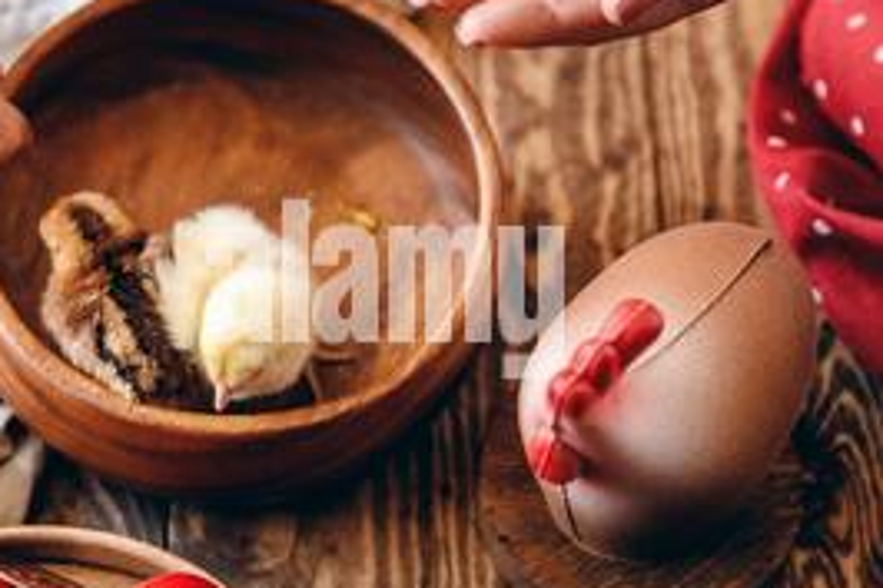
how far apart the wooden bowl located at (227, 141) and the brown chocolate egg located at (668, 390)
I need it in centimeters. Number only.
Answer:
22
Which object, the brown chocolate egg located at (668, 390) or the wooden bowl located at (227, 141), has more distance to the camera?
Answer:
wooden bowl
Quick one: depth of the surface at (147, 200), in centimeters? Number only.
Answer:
95
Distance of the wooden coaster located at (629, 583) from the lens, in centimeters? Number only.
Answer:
89
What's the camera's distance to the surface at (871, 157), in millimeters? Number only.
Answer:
956
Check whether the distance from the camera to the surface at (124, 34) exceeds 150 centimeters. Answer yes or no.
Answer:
no
